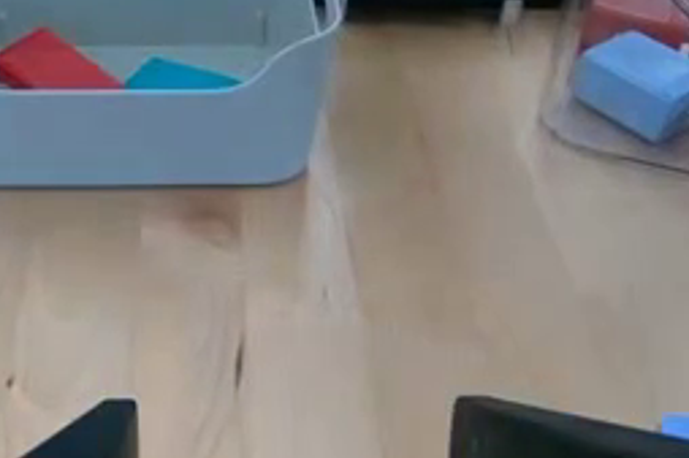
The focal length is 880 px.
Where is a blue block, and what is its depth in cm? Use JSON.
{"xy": [641, 85], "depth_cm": 43.6}
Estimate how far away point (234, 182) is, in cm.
41.9
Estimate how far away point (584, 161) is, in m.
0.443
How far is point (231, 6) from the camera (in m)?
0.488
